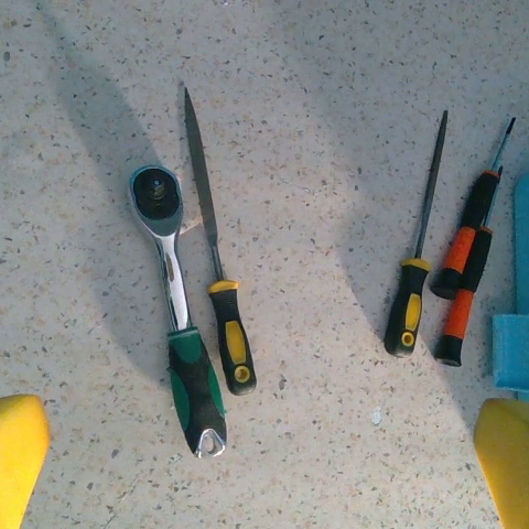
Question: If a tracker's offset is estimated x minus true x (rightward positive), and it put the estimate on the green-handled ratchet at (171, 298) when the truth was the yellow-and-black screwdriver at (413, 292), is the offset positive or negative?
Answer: negative

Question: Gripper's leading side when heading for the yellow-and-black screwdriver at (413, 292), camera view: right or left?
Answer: right

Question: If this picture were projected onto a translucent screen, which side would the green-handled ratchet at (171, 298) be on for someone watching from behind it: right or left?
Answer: right

